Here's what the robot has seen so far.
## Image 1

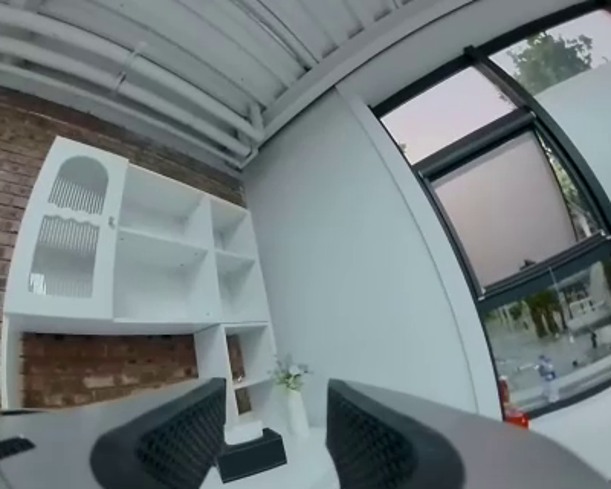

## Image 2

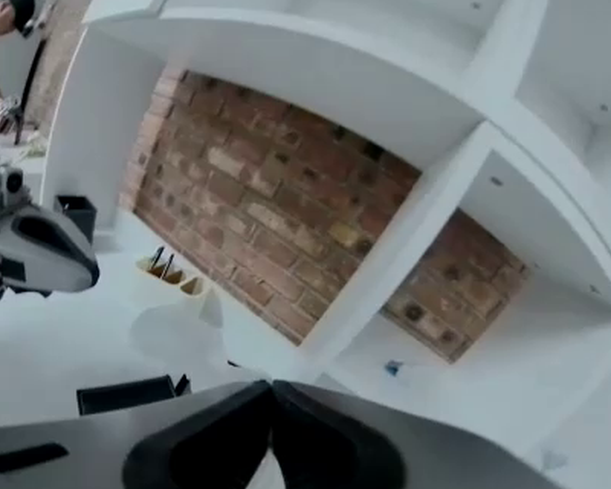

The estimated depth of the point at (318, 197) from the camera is 19.6 inches.
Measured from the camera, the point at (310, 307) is 20.8 inches away.
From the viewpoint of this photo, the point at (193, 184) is 22.8 inches away.
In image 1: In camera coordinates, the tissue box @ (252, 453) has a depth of 19.3 inches.
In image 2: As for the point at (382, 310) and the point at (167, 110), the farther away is the point at (167, 110).
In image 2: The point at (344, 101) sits 11.6 inches from the camera.
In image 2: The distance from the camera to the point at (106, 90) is 15.2 inches.
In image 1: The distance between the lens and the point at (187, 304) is 37.6 inches.
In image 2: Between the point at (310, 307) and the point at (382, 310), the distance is 6.4 inches.
